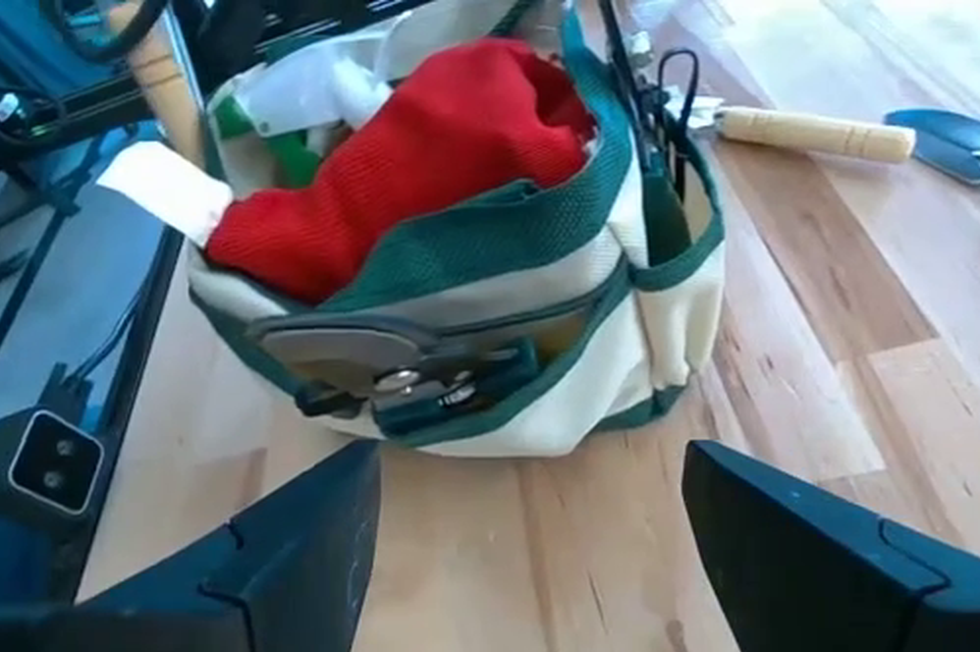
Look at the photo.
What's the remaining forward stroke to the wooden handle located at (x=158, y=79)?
14.8 cm.

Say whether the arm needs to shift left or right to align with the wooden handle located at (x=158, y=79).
Left.

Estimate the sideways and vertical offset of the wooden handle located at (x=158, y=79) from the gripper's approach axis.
12.7 cm to the left and 6.9 cm up.

